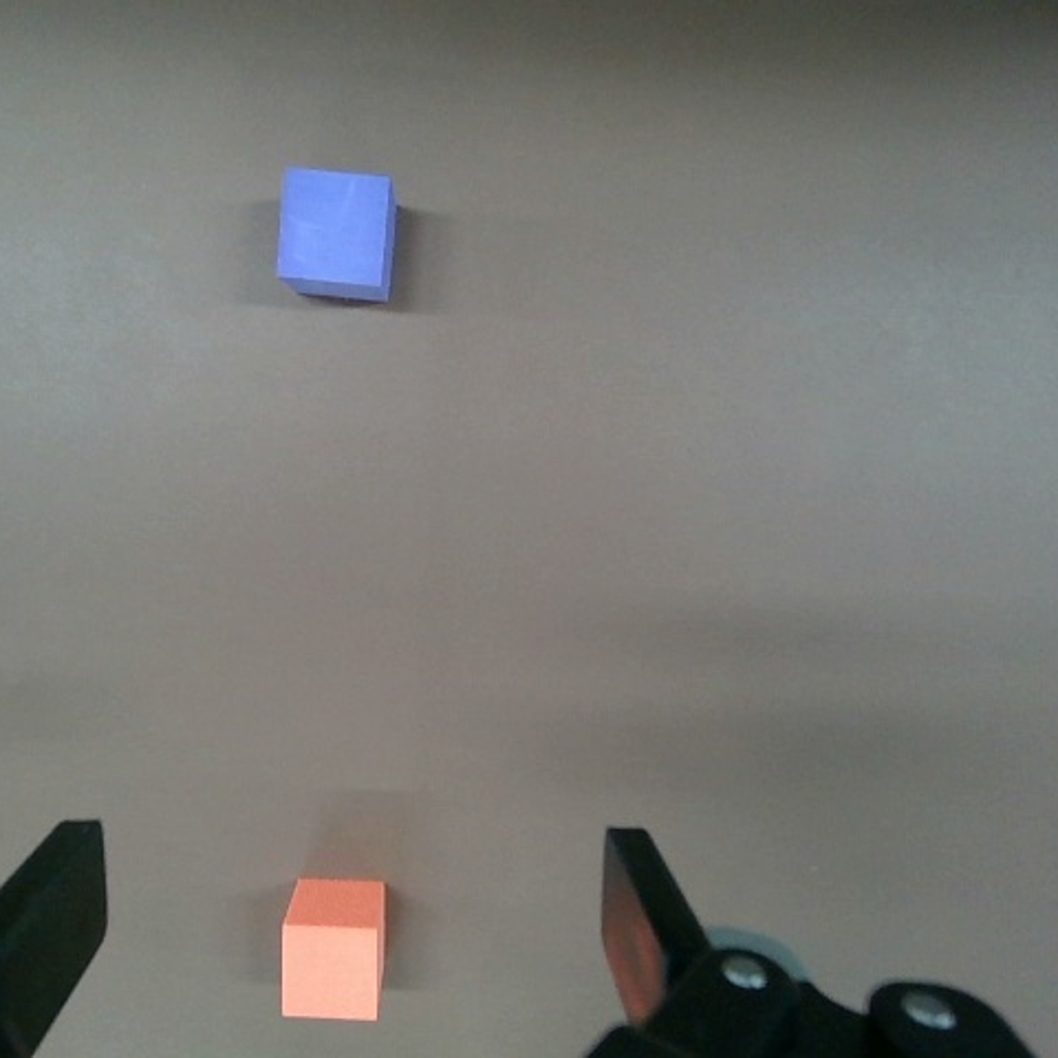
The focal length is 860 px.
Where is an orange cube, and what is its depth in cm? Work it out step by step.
Position in the image: (333, 948)
Edge pixels: (280, 947), (383, 951)
Size in the image = √((383 − 280)² + (951 − 947)²) = 103 px
Physical size ≈ 6.5 cm
Distance = focal length × physical size / size in the image = 860 × 6.5 / 103 = 54.3 cm
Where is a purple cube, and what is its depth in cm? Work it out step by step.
Position in the image: (338, 232)
Edge pixels: (279, 229), (395, 241)
Size in the image = √((395 − 279)² + (241 − 229)²) = 117 px
Physical size ≈ 6.5 cm
Distance = focal length × physical size / size in the image = 860 × 6.5 / 117 = 47.8 cm
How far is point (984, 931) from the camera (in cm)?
58.0
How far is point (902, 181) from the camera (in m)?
0.52
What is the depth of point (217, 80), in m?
0.52
